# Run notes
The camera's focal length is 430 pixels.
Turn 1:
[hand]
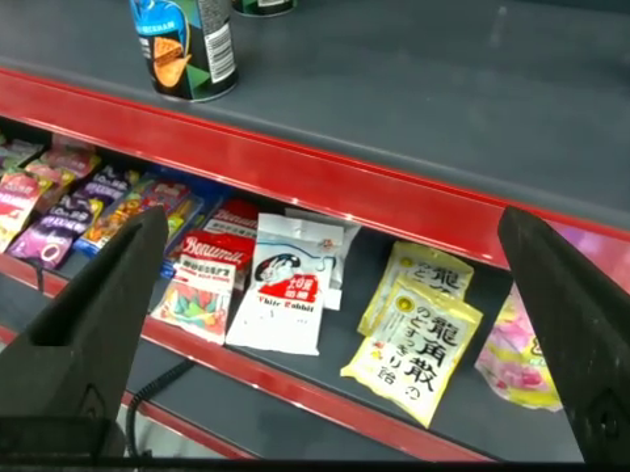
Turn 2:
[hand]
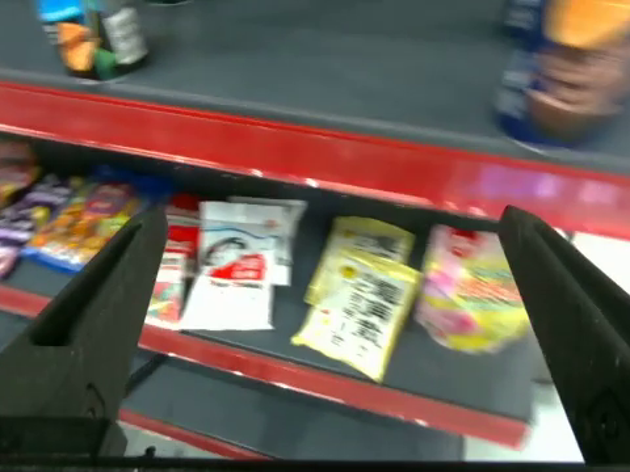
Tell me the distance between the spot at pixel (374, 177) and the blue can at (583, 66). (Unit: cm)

12.8

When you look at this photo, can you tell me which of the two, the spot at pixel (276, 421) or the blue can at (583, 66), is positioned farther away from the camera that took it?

spot at pixel (276, 421)

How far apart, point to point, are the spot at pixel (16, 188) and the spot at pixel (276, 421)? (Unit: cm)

72.4

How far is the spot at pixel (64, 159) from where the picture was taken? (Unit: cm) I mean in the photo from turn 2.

87.5

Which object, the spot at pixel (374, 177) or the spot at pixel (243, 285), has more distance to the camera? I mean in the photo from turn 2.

spot at pixel (243, 285)

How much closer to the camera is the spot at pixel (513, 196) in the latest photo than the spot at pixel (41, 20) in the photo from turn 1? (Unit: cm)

14.8

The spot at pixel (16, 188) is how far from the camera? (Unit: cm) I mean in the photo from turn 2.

82.9

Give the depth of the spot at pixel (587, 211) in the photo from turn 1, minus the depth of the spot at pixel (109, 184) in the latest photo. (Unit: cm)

-56.8

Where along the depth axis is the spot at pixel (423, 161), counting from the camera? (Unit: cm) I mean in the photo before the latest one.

26.2

